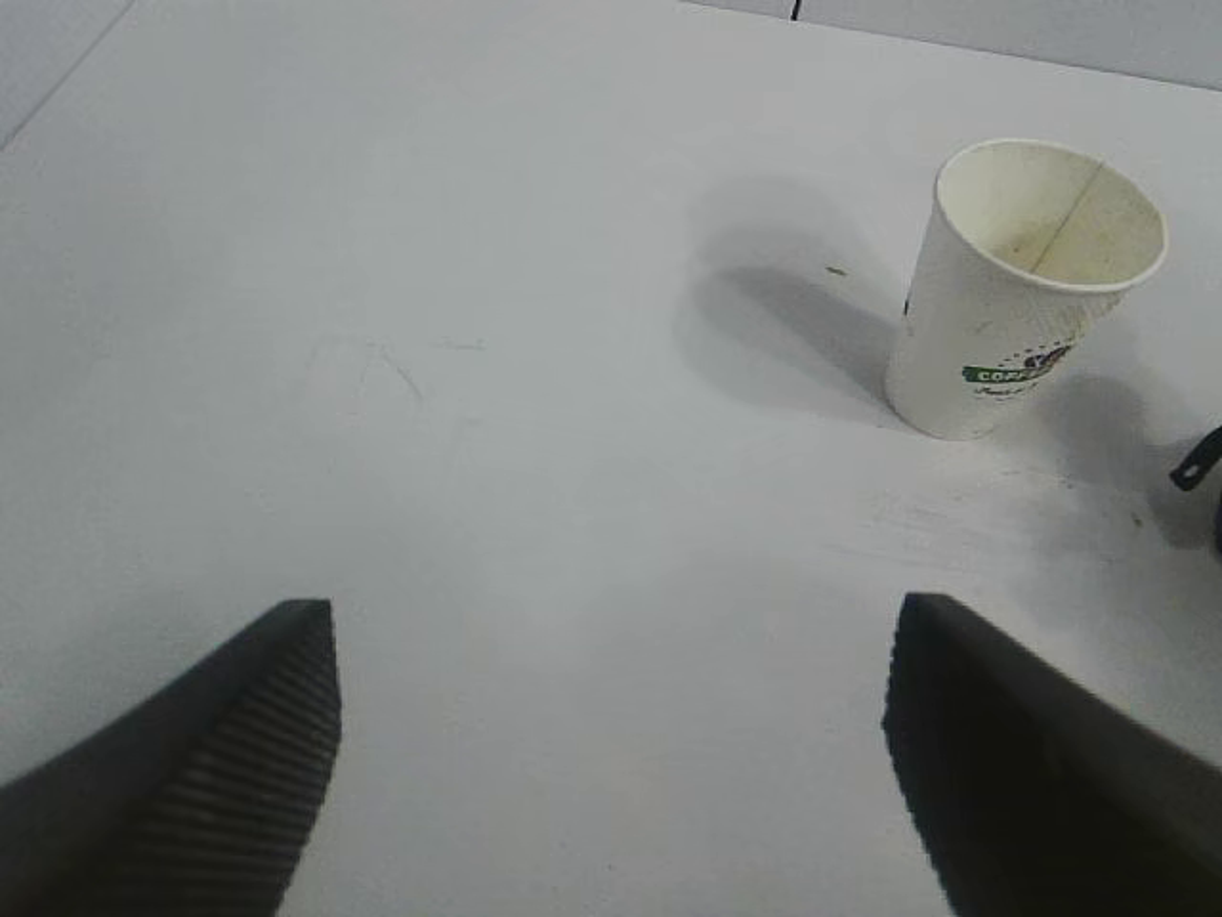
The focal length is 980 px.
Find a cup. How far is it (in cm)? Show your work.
Pixel: (1041, 234)
Endpoints: (931, 216), (1069, 351)
Size in pixels = sqrt((1069 - 931)**2 + (351 - 216)**2) = 193 px
True size ~ 7.6 cm
Depth = focal length * true size / size in pixels = 980 * 7.6 / 193 = 38.6 cm
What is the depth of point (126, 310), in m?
0.467
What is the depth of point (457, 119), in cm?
57.6
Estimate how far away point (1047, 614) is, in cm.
40.3
